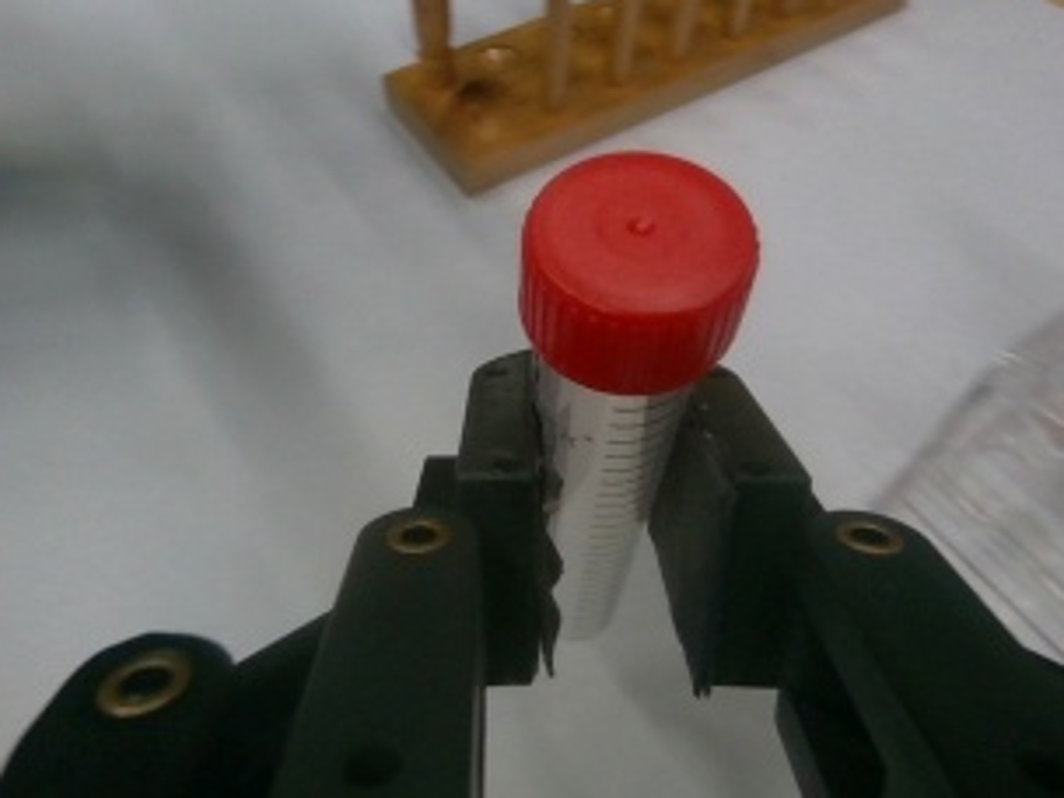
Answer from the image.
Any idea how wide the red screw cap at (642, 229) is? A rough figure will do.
My estimate is 0.02m.
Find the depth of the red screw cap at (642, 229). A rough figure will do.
The camera is 0.07m from the red screw cap at (642, 229).
